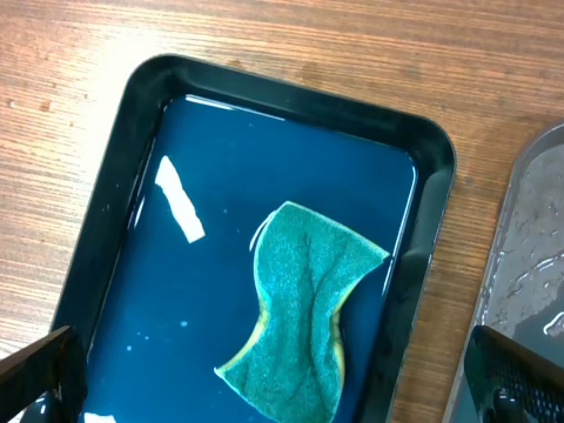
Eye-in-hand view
Measured only along the gripper's pointing direction, how far away from the fingertips is the wet tray at pixel (237, 147)? Round it. Say it as you would aloud.
Answer:
Seventeen centimetres
In which direction and by how much should the end effector translate sideways to align with the green sponge? Round it. Say it as you would aloud.
Answer:
Right by two centimetres
Is the wet tray at pixel (237, 147) further left than the gripper is? Write 1 for yes and 0 for no.
Answer:
1
